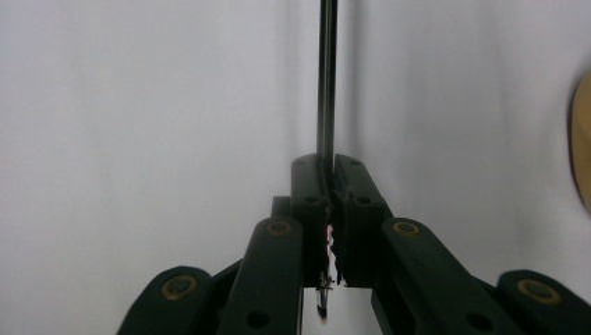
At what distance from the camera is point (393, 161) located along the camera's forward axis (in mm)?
142

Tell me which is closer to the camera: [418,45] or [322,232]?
[322,232]

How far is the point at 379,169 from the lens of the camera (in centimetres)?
14.2

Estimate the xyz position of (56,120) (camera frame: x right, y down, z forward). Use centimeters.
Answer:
(-11.5, -2.2, 14.5)

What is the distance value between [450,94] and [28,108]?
20.0cm

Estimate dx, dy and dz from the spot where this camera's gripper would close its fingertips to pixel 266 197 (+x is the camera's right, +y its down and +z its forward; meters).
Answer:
(-0.022, 0.008, 0.032)

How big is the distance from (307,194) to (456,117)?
0.10 metres

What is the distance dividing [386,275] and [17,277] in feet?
0.60

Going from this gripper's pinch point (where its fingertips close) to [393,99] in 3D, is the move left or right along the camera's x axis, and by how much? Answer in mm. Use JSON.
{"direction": "right", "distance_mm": 37}

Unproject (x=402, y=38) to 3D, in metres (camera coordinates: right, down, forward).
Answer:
(0.049, -0.059, 0.138)

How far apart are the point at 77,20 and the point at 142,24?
0.03 m

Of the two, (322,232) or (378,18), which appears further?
(378,18)

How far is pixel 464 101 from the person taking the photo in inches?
5.46

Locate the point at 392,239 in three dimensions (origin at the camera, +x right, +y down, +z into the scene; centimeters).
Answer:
(2.2, 1.6, 6.9)

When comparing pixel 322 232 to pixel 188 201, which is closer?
pixel 322 232

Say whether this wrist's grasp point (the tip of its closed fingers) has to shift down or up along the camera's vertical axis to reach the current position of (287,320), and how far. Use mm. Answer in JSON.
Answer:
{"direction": "down", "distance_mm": 18}

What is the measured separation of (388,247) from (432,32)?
0.11 metres

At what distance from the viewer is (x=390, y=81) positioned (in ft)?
0.46

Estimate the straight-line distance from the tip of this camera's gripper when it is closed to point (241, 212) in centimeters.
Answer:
5.0

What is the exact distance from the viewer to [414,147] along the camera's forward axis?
14.1 cm

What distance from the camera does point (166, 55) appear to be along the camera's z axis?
141 millimetres

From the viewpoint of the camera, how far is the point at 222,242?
0.15 meters

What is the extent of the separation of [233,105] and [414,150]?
8.7 cm

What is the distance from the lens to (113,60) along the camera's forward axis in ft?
0.47

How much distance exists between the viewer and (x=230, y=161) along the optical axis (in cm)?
14.4
